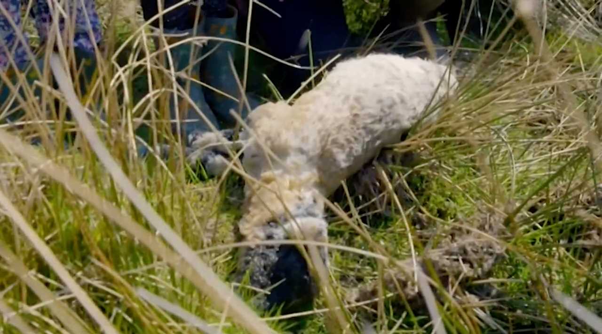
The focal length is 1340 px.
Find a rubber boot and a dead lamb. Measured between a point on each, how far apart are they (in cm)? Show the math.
Rubber boot: at (194, 89), depth ≈ 266.1 cm
Dead lamb: at (322, 156), depth ≈ 230.7 cm
Offset in the image plane ≈ 28.3 cm
Depth offset = 266.1 - 230.7 = 35.4 cm
Straight-line distance = √(offset in the image plane² + depth offset²) = √(28.3² + 35.4²) = 45.3 cm
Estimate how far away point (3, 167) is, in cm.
195.4
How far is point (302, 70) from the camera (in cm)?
279.7
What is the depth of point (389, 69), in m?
2.469
